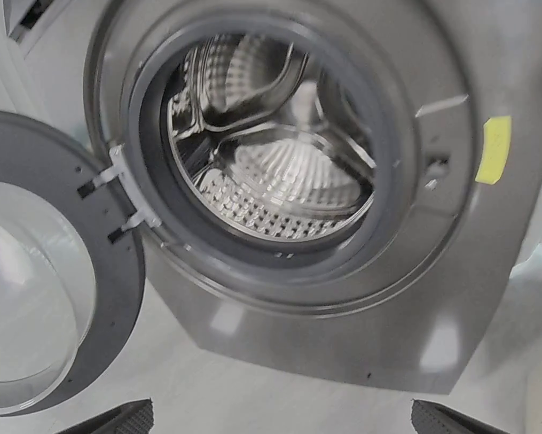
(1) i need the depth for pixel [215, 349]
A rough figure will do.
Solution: 62 cm
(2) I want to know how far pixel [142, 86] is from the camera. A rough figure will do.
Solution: 28 cm
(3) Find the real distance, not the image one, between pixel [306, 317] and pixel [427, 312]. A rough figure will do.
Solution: 18 cm
